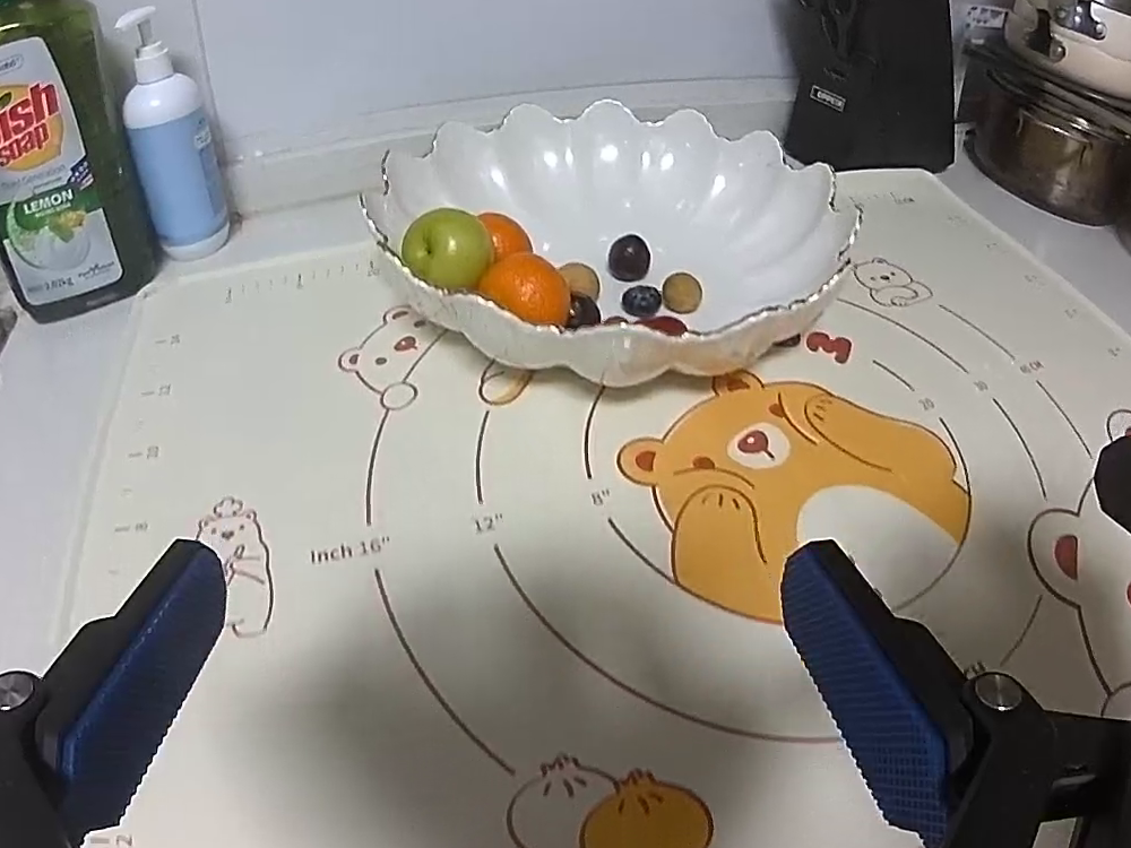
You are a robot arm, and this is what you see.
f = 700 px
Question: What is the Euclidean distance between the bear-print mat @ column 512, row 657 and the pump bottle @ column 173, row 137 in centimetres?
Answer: 38.7 centimetres.

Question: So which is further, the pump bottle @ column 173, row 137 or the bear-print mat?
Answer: The pump bottle.

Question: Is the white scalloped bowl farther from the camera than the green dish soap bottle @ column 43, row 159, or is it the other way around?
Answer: The white scalloped bowl.

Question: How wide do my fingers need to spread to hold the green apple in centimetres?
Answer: 4.4 centimetres.

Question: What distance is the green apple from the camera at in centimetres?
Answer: 34.1 centimetres.

